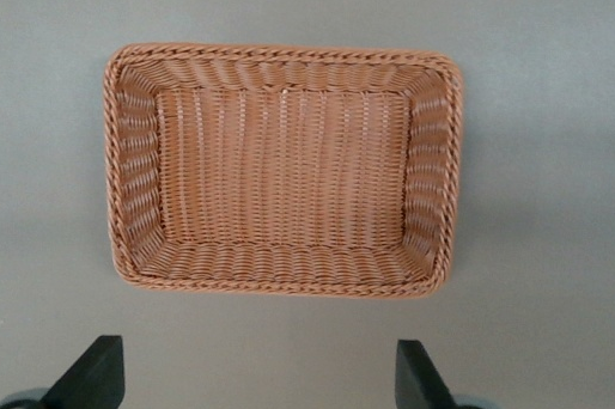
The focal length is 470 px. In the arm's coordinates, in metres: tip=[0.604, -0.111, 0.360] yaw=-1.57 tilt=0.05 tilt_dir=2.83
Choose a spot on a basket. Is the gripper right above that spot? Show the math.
Basket: at (274, 169)
Where the gripper would land: (285, 202)
Gap right in the image ≈ -0.011 m
Gap up in the image ≈ 0.038 m
Image right, in the arm's axes = (cos(yaw), sin(yaw)) = (cos(-1.57), sin(-1.57)) = (0.001, -1.000)
Image up, in the arm's axes = (-sin(yaw), cos(yaw)) = (1.000, 0.001)
Move = gap right * image right + gap up * image up = -0.011 * (0.001, -1.000) + 0.038 * (1.000, 0.001) = (0.038, 0.011) m
Target = tip + move = (0.604, -0.111) + (0.038, 0.011) = (0.642, -0.100) m
Distance to move = sqrt(0.038^2 + 0.011^2) = 0.040 m
Lined up (within 0.02 m)? 0.040 >= 0.02, so no
